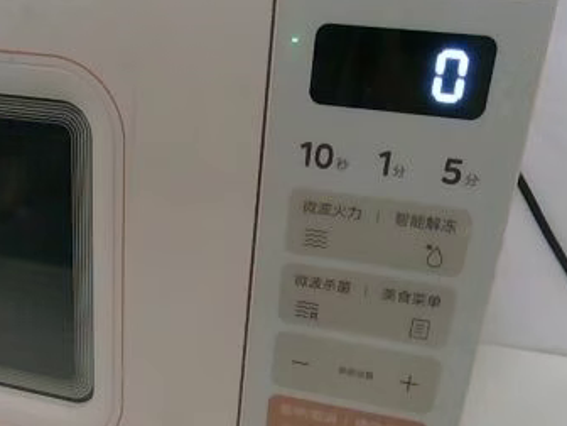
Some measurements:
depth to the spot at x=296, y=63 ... 21.4cm
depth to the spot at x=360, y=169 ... 21.9cm
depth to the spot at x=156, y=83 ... 22.5cm
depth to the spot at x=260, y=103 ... 22.0cm
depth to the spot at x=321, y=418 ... 24.4cm
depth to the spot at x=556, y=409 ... 45.3cm
